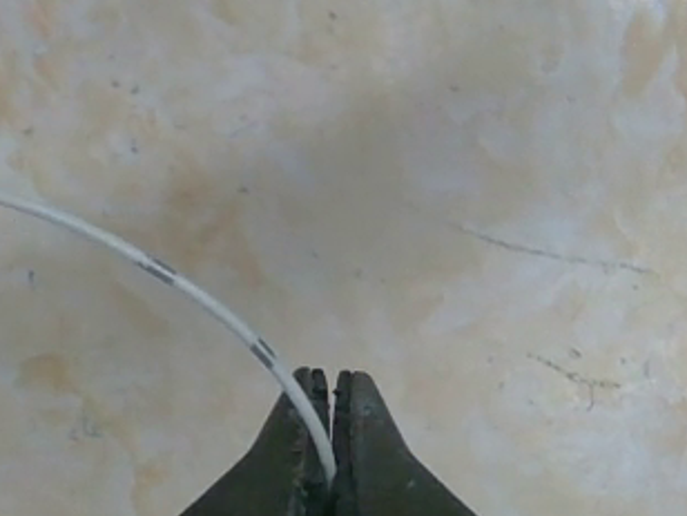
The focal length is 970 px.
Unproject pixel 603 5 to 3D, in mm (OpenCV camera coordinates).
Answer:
(89, -86, 331)

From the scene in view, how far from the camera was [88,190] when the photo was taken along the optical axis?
0.351 meters

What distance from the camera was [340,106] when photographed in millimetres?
341

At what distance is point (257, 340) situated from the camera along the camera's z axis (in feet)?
1.118

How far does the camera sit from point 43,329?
0.351 metres

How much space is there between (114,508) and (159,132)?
13.6 cm

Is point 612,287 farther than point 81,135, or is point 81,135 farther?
point 81,135

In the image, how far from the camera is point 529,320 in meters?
0.329

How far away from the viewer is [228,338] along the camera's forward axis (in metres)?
0.342

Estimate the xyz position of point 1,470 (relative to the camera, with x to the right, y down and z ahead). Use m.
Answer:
(-0.126, 0.078, 0.350)

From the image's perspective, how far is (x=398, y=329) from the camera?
335 mm

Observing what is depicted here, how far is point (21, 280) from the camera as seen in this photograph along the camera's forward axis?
0.353m

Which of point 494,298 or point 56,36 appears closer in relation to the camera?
point 494,298

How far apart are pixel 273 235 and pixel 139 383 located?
72 mm

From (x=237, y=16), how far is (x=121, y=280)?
4.08 inches

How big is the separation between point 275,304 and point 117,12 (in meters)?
0.122

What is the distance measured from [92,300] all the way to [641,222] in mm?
195

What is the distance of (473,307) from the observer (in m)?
0.332

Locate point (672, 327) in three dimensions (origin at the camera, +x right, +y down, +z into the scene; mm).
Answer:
(110, 23, 323)

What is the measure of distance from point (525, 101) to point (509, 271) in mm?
59
